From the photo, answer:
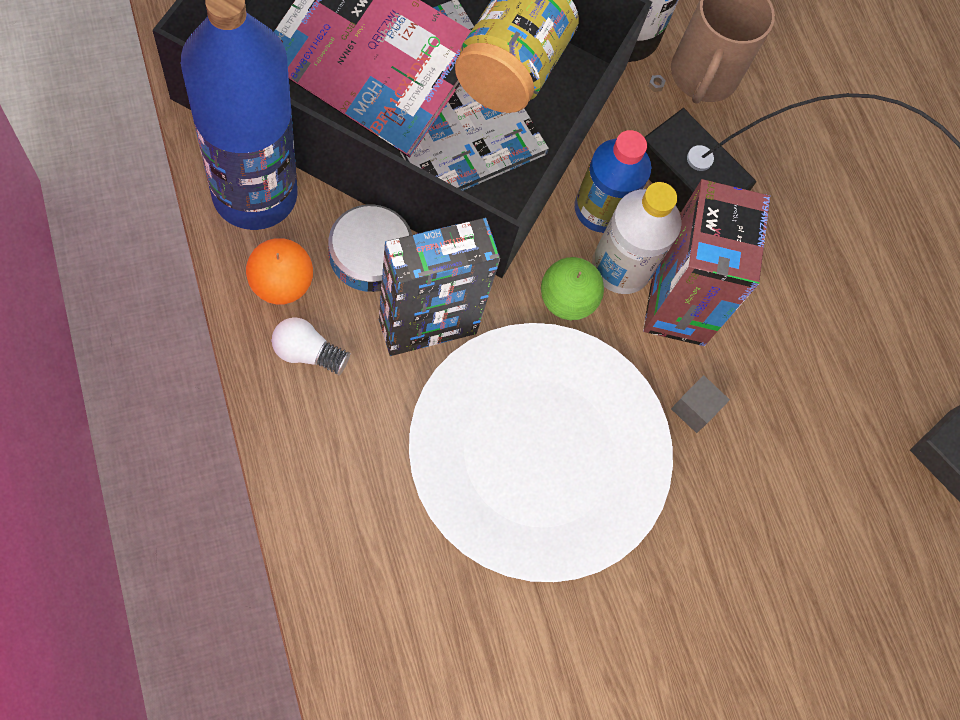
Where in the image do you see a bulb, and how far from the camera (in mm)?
[307, 346], 1071 mm

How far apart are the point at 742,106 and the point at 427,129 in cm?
37.1

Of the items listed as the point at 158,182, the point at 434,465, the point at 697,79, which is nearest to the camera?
the point at 434,465

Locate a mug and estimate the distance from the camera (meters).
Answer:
(716, 53), 1.169 meters

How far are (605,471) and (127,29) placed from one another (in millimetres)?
1267

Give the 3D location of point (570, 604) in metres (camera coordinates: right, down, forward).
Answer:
(0.085, 0.230, 1.055)

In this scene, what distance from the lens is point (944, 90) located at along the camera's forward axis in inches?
51.38

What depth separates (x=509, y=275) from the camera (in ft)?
3.812

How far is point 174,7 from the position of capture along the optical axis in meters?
1.084

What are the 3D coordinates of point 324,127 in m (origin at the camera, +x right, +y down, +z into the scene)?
(-0.148, -0.222, 1.069)

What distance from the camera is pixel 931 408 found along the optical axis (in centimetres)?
116.6

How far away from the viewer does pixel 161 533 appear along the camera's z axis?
5.335 feet

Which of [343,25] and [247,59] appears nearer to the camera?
[247,59]

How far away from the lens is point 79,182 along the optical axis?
179.5 cm

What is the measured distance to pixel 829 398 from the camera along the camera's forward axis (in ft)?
3.796

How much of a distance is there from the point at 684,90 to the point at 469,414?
18.02 inches

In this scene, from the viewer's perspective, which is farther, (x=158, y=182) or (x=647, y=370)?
(x=158, y=182)

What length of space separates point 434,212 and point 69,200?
3.002ft

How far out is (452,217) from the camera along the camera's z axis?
1098 millimetres
